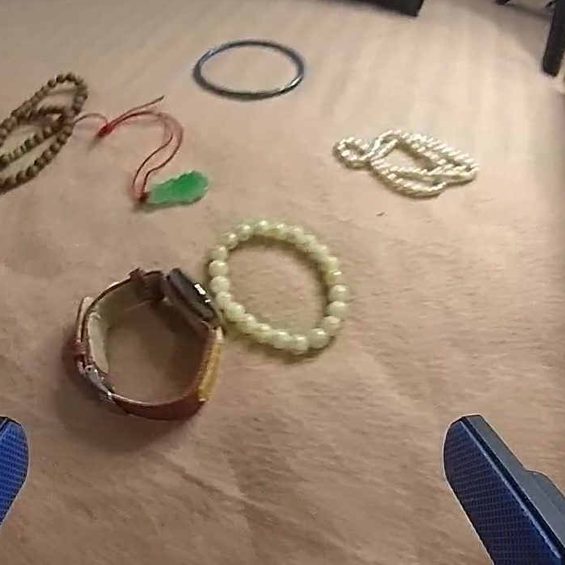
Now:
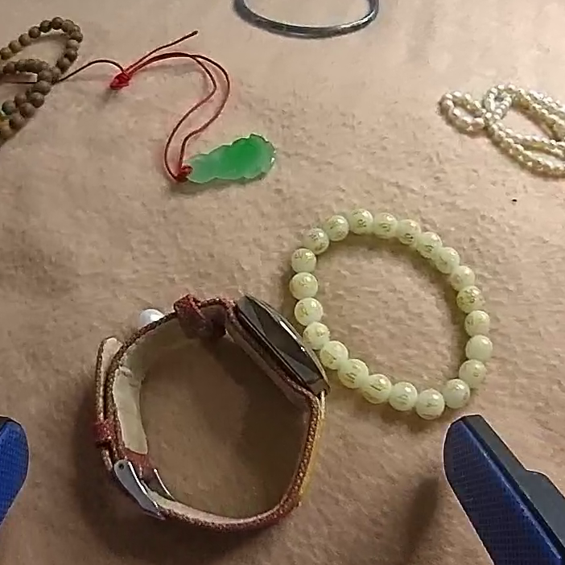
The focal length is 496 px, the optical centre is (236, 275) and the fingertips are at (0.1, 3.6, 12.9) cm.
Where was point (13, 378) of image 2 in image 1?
[19, 328]
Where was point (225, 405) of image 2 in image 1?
[162, 345]
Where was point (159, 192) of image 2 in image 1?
[127, 209]
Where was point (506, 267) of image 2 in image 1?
[367, 259]
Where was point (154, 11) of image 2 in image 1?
[132, 76]
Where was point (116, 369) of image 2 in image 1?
[90, 314]
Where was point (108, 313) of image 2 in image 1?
[87, 287]
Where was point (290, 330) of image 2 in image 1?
[201, 289]
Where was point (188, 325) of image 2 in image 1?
[138, 289]
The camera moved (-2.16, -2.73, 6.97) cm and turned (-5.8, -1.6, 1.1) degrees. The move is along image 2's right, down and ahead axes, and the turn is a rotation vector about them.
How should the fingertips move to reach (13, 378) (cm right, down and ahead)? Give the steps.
In image 1: (19, 328)
Lens distortion: large, but it mostly cancels out here
With the camera's turn undone = (19, 328) rotated by (5.8, 1.6, -1.1) degrees = (37, 281)
Parallax in y = 281 - 378 = -97 px
Pixels from centre = 281 - 275 = 6 px
Depth = (focal length × move down - pixels from centre × move ahead) / parallax = (496 × (-2.73) - 6 × 6.97) / (-97) = (-1354.08 - 41.82) / (-97) = -1395.9 / (-97) = 14.4 cm
Right of the camera ≈ -7.1 cm
Down from the camera ≈ 3.2 cm
From the fingertips = (right, down, depth) - fingertips = (-7.1, 3.2, 14.4) - (0.1, 3.6, 12.9) = (-7.2, -0.4, 1.5) cm
Between the fingers? no
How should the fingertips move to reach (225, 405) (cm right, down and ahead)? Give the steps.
In image 1: (162, 345)
Lens distortion: small
With the camera's turn undone = (162, 345) rotated by (5.8, 1.6, -1.1) degrees = (178, 295)
Parallax in y = 295 - 405 = -110 px
Pixels from centre = 295 - 275 = 20 px
Depth = (focal length × move down - pixels from centre × move ahead) / parallax = (496 × (-2.73) - 20 × 6.97) / (-110) = (-1354.08 - 139.4) / (-110) = -1493.48 / (-110) = 13.6 cm
Right of the camera = (x - centre x) × depth / focal length = (225 - 236) × 13.6 / 496 = -0.3 cm
Down from the camera = (y - centre y) × depth / focal length = (405 - 275) × 13.6 / 496 = 3.6 cm
From the fingertips = (right, down, depth) - fingertips = (-0.3, 3.6, 13.6) - (0.1, 3.6, 12.9) = (-0.4, 0.0, 0.7) cm
Between the fingers? maybe
